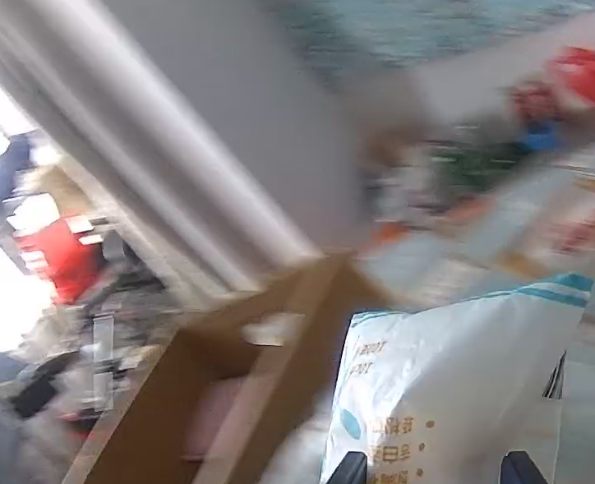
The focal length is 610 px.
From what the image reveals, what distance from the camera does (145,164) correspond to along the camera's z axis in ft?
5.80

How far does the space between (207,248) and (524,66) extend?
1.12 meters

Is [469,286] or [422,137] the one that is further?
[422,137]

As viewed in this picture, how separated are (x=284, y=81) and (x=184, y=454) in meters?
1.50

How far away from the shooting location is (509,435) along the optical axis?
0.12 metres

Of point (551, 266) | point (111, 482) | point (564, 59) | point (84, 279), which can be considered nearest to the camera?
point (551, 266)

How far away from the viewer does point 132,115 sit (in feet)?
5.80

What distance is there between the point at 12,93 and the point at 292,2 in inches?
36.87

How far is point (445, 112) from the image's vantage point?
2005 mm

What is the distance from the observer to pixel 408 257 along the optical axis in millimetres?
696

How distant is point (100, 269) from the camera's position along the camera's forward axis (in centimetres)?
233.0

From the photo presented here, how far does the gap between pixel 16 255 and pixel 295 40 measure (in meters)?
1.57

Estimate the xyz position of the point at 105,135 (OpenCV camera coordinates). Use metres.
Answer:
(-0.571, -0.317, 1.737)

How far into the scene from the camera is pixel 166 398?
68.4 centimetres

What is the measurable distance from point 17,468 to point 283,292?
2.30 m

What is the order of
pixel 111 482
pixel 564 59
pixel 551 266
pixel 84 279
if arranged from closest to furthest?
pixel 551 266, pixel 111 482, pixel 564 59, pixel 84 279

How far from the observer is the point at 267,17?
1996 millimetres

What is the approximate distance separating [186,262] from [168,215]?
0.510 feet

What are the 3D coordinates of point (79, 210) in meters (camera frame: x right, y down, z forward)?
(-1.013, -0.165, 2.721)

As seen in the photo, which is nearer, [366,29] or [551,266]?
[551,266]

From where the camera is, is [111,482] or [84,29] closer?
[111,482]

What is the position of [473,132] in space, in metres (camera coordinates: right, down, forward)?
(0.561, -0.367, 1.934)

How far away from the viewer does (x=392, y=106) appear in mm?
2048
